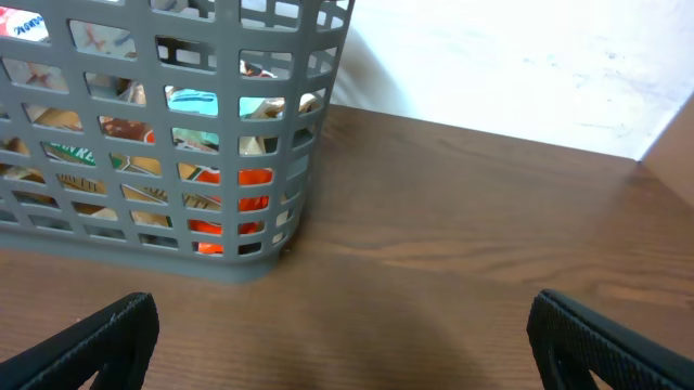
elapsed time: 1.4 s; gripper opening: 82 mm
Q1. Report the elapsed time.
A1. The elapsed time is 1.4 s.

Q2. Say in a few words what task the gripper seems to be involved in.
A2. Possibly picking items from a basket

Q3. Identify whichever of the point at 502,73 and the point at 453,210 lies farther from the camera.
A3. the point at 502,73

Q4. Measured from the camera, is the point at 337,234 farther than the table at 477,206?
A4. no

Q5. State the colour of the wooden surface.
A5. The wooden surface is brown.

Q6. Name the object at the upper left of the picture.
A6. It is a plastic basket with rectangular holes, filled with assorted items.

